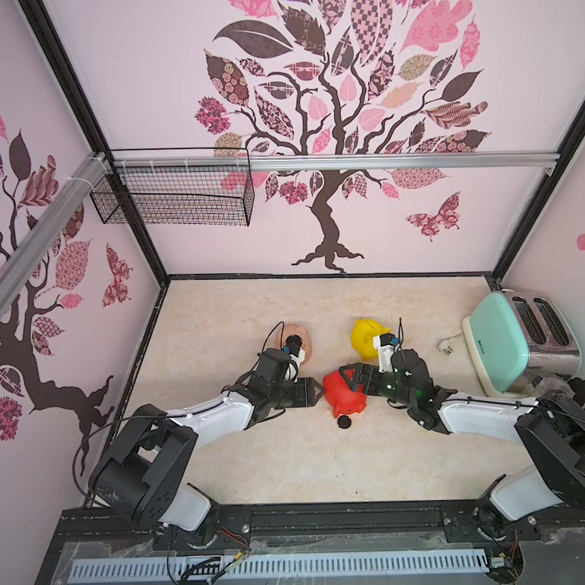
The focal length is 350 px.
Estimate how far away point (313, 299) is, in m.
1.17
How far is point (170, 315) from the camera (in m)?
1.12
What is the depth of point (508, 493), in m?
0.61
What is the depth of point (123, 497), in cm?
43.1
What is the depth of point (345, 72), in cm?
80.5
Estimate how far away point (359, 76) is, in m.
0.81
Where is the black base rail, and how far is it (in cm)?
(449, 527), 74.4 cm
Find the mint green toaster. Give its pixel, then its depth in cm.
(516, 341), 84.8 cm
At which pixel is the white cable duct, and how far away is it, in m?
(381, 563), 0.712 m
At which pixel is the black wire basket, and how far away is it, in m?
(224, 198), 0.832 m
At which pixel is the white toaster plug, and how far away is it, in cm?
(445, 345), 102.9 cm
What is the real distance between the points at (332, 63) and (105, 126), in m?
0.58
